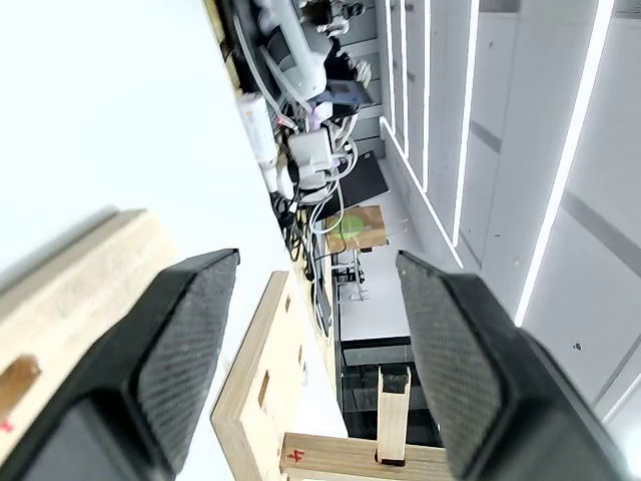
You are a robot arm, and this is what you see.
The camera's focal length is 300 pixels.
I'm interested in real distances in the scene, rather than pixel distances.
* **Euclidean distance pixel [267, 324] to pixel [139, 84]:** 24.0 centimetres
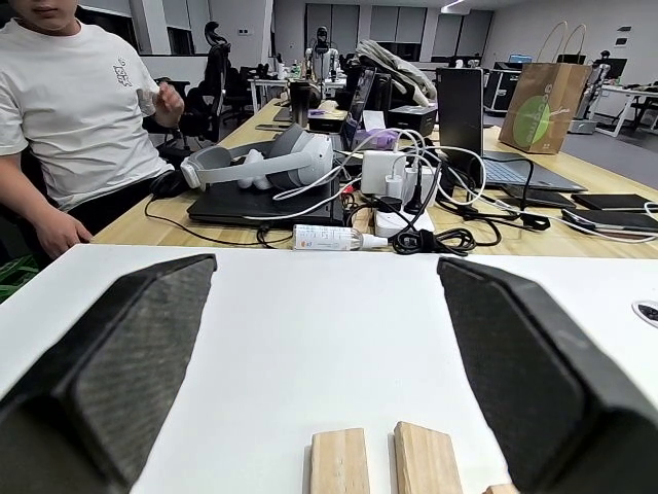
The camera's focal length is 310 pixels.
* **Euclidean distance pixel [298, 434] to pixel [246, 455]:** 3.8 centimetres
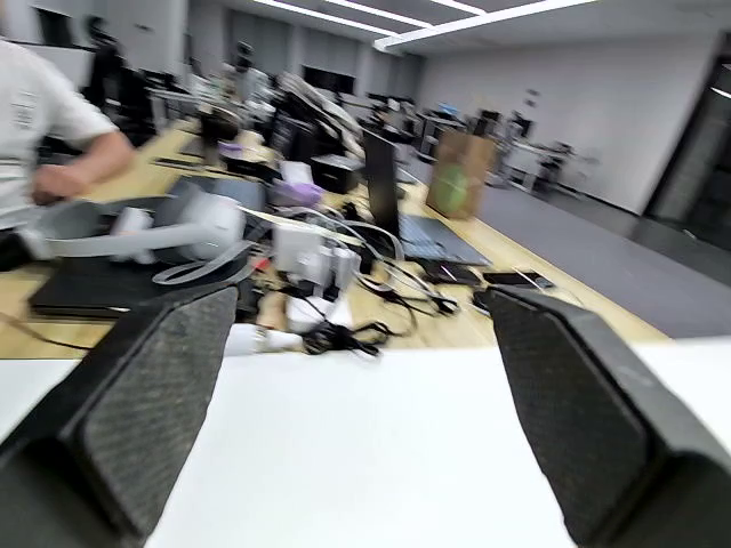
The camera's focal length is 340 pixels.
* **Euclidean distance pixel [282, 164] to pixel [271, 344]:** 67.2 centimetres
